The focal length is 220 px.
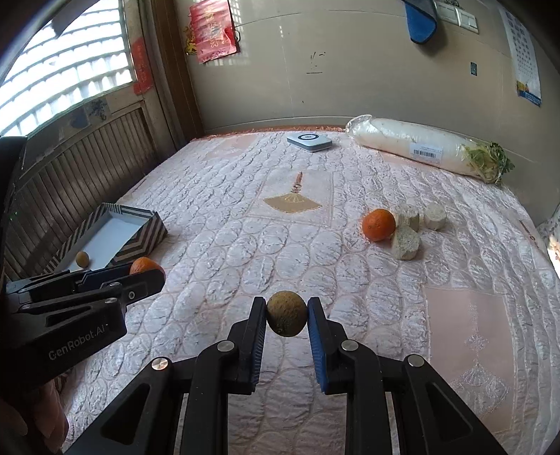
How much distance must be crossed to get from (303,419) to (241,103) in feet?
2.812

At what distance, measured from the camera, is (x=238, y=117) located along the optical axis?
74.6cm

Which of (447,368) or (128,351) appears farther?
(128,351)

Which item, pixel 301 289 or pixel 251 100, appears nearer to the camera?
pixel 301 289

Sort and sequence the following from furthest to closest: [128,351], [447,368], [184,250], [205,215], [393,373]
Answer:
[205,215]
[184,250]
[128,351]
[447,368]
[393,373]

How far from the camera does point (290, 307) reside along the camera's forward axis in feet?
0.351

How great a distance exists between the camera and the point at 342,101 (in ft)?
2.031

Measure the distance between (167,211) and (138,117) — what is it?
0.502 metres

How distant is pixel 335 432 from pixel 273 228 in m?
0.205

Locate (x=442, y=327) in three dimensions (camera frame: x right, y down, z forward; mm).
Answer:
(129, 75, 123)

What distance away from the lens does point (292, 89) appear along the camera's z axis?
2.082 ft

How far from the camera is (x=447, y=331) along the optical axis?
0.119 m

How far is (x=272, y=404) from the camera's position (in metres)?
0.108

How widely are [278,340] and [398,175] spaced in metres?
0.295

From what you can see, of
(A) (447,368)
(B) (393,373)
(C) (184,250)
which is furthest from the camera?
(C) (184,250)

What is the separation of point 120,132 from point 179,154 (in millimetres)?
222

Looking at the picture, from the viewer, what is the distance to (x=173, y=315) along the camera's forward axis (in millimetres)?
172

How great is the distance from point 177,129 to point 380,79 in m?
0.729

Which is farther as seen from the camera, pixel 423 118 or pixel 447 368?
pixel 423 118

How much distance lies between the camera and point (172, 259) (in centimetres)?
22.8

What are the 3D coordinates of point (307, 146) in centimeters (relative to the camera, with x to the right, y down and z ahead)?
(5.1, -15.4, 39.3)

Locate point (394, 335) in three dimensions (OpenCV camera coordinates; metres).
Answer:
(0.086, 0.078, 0.130)

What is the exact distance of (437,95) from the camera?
48.1 cm
